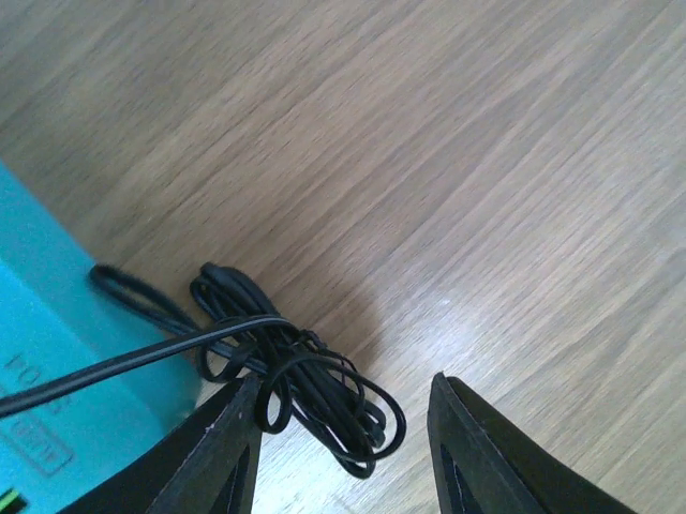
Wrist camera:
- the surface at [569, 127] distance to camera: 123 millimetres
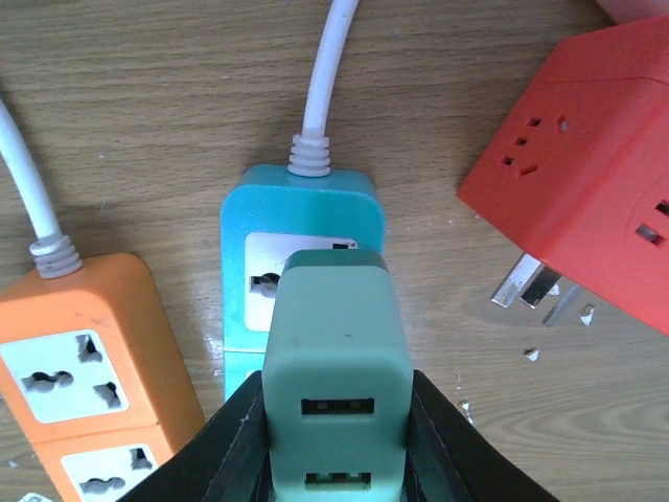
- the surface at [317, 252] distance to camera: 105 millimetres
